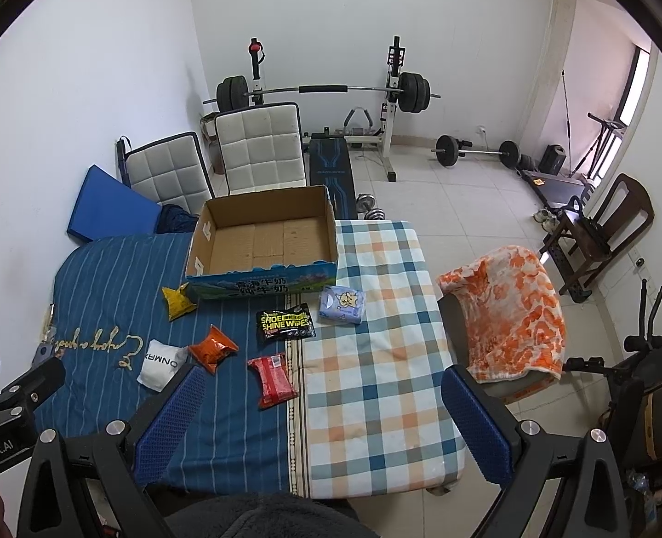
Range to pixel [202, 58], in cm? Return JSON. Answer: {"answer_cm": 145.2}
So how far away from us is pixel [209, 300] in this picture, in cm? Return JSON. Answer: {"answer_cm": 58.3}
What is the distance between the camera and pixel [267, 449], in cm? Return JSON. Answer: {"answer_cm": 40.4}
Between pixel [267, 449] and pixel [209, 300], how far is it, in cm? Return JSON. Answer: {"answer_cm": 33.7}
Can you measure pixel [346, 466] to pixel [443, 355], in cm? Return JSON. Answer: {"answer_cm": 27.7}
